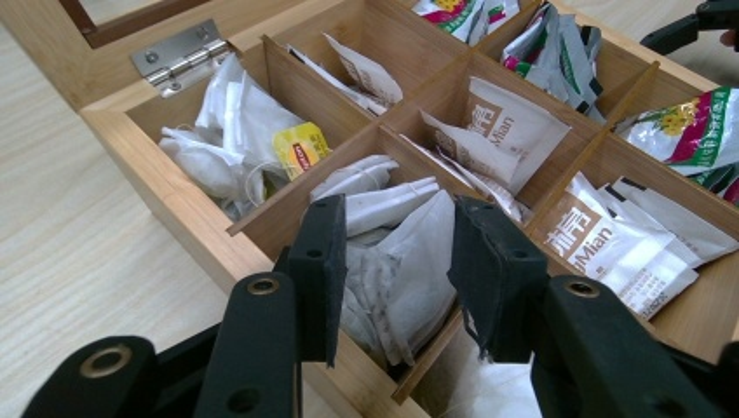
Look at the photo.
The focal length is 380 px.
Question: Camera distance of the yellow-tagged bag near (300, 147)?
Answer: 0.158 metres.

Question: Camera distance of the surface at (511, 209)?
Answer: 0.168 metres.

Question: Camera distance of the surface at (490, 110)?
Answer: 0.180 metres.

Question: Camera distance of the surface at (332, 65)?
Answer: 0.207 metres.

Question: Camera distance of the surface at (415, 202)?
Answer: 0.143 metres.

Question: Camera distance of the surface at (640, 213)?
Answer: 0.166 metres.

